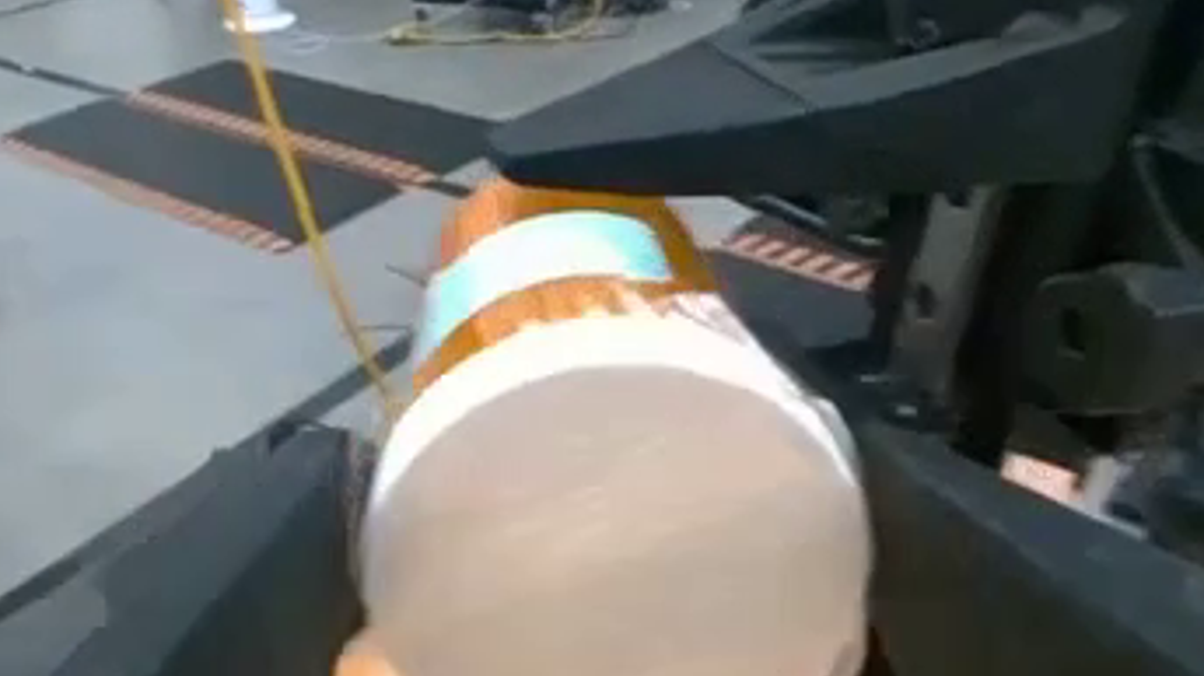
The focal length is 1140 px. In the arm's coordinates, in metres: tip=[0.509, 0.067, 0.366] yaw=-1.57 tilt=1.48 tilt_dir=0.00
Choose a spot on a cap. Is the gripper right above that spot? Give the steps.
Cap: pixel (600, 520)
Where the gripper would land: (610, 485)
Offset right in the image ≈ -0.001 m
Offset up in the image ≈ -0.011 m
Image right, in the arm's axes = (cos(yaw), sin(yaw)) = (cos(-1.57), sin(-1.57)) = (0.001, -1.000)
Image up, in the arm's axes = (-sin(yaw), cos(yaw)) = (1.000, 0.001)
Move = offset right * image right + offset up * image up = -0.001 * (0.001, -1.000) + (-0.011) * (1.000, 0.001) = (-0.011, 0.001) m
Target = tip + move = (0.509, 0.067) + (-0.011, 0.001) = (0.498, 0.068) m
Length of the move = sqrt((-0.011)^2 + 0.001^2) = 0.011 m
Lined up (within 0.02 m)? 0.011 < 0.02, so yes
